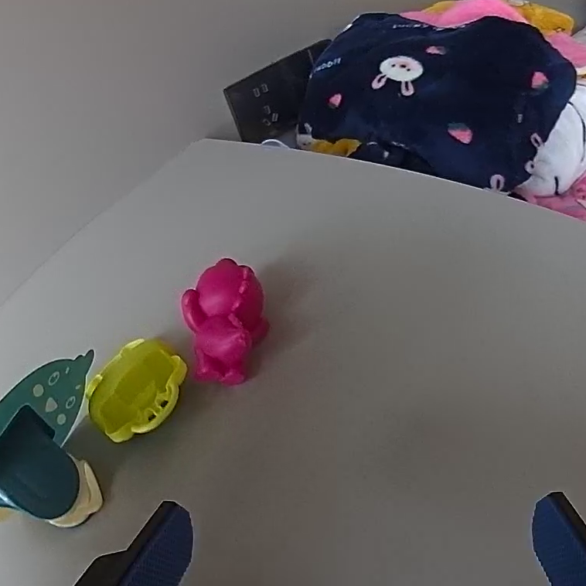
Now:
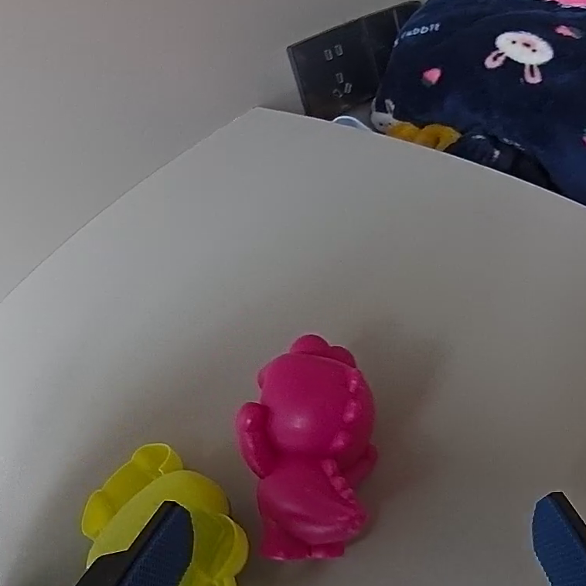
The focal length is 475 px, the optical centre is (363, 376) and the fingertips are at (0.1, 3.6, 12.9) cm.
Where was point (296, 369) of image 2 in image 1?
[217, 273]
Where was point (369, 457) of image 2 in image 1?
[264, 326]
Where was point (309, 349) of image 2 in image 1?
[225, 266]
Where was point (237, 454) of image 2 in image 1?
[183, 324]
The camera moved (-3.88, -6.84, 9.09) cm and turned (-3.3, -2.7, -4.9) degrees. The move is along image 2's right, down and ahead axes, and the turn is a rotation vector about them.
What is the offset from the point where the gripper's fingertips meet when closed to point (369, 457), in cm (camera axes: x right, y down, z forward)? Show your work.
Same point in image 1: (264, 326)
Lens distortion: small
Corrected for the turn = (264, 326) rotated by (3.3, 2.7, 4.9) degrees = (292, 291)
Parallax in y = 291 − 457 = -166 px
Pixels from centre = 291 − 376 = -85 px
Depth = (focal length × move down − pixels from centre × move ahead) / parallax = (475 × (-6.84) − (-85) × 9.09) / (-166) = (-3249 − (-772.65)) / (-166) = -2476.35 / (-166) = 14.9 cm
Right of the camera = (x − centre x) × depth / focal length = (369 − 363) × 14.9 / 475 = 0.2 cm
Down from the camera = (y − centre y) × depth / focal length = (457 − 376) × 14.9 / 475 = 2.5 cm
Offset = (right, down, depth) − fingertips = (0.2, 2.5, 14.9) − (0.1, 3.6, 12.9) = (0.1, -1.1, 2.0) cm
Is that point where the fingertips would close? no
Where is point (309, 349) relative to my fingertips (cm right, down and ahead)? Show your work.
Same point in image 1: (225, 266)
Lens distortion: too large to triangulate
Estimated depth ≈ 14.4 cm
Right of the camera = (x − centre x) × depth / focal length = (309 − 363) × 14.4 / 475 = -1.6 cm
Down from the camera = (y − centre y) × depth / focal length = (349 − 376) × 14.4 / 475 = -0.8 cm
Offset = (right, down, depth) − fingertips = (-1.6, -0.8, 14.4) − (0.1, 3.6, 12.9) = (-1.7, -4.4, 1.5) cm
Is that point where the fingertips would close? no
